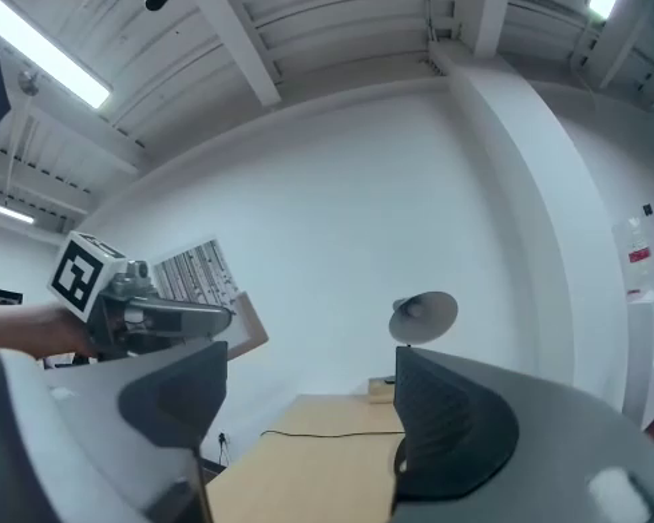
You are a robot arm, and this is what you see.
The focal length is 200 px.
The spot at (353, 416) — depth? 69.3 cm
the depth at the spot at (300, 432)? 60.0 cm
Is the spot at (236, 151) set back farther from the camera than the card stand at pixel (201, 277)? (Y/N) Y
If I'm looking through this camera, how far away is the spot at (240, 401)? 100.2 cm
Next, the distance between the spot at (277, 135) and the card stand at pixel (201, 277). 146.4 cm
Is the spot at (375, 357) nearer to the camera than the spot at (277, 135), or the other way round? the spot at (375, 357)
